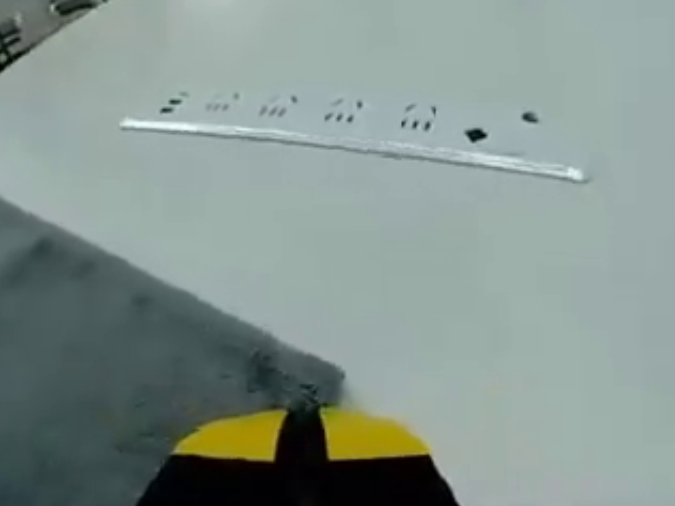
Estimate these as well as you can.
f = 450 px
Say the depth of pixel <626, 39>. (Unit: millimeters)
About 254 mm
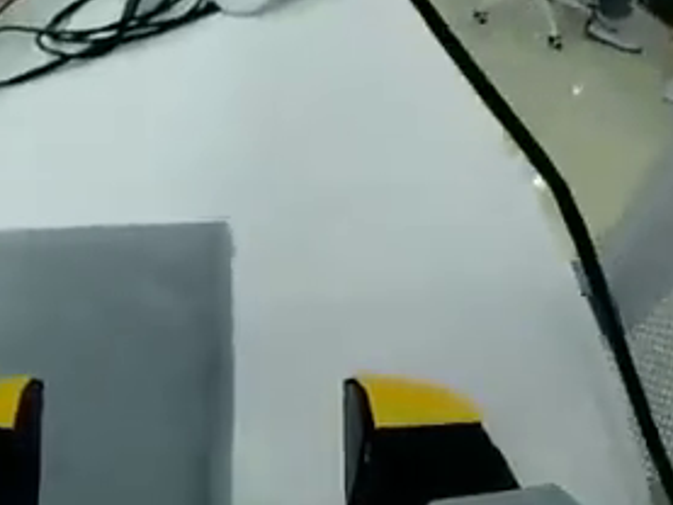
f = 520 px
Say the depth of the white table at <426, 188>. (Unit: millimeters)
About 269 mm
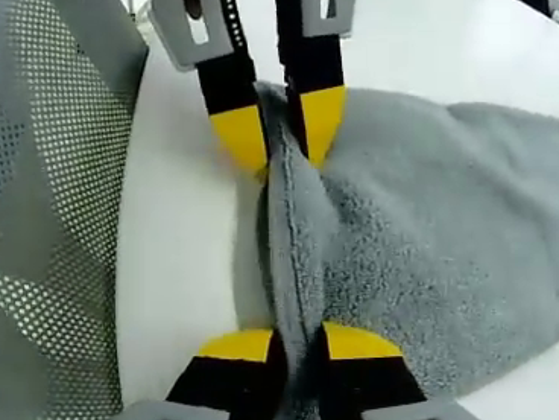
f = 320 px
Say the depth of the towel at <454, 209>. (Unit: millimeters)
About 157 mm
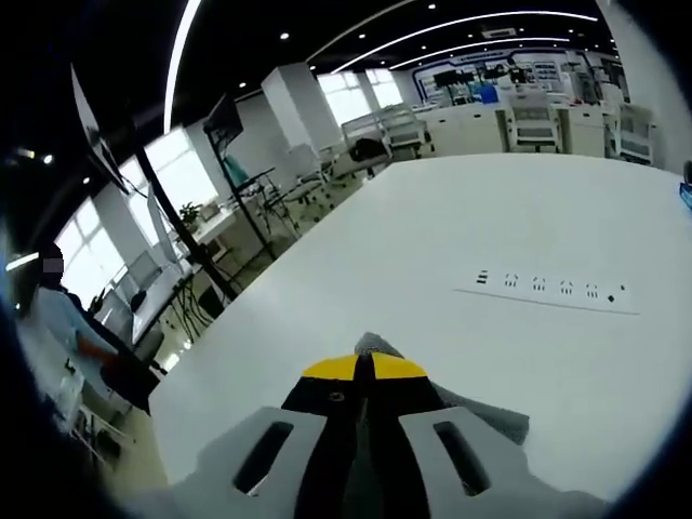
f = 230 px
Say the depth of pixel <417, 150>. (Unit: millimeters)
About 2441 mm
